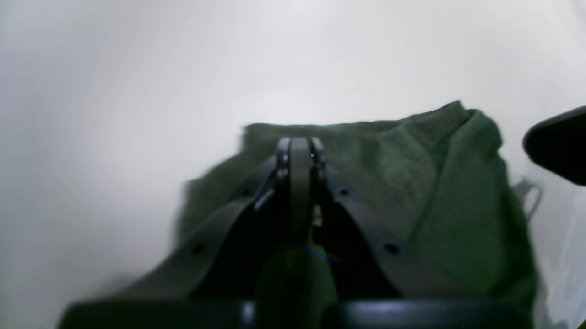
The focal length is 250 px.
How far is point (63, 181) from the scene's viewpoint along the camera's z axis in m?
0.14

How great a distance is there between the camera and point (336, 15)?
0.665ft

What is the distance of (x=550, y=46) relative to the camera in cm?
24.3

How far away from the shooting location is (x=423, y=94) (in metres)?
0.20

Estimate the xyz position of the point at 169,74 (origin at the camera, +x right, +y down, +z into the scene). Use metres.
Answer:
(-0.087, -0.063, 0.168)

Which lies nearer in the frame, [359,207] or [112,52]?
[359,207]

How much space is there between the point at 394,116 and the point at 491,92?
104mm

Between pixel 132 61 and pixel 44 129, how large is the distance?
0.07 metres

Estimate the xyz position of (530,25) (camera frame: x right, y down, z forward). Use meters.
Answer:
(0.232, -0.141, 0.243)

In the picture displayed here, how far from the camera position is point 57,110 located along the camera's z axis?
15.1cm

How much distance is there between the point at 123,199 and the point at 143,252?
3.4cm

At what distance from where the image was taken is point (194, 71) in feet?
0.56

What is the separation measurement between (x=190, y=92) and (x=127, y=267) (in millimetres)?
115

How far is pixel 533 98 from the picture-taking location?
0.23m

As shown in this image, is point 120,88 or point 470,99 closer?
point 120,88

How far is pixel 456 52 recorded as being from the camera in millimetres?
220

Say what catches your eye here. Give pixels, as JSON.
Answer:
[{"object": "shirt", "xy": [411, 183]}]

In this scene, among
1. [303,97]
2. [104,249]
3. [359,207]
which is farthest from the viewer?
[303,97]
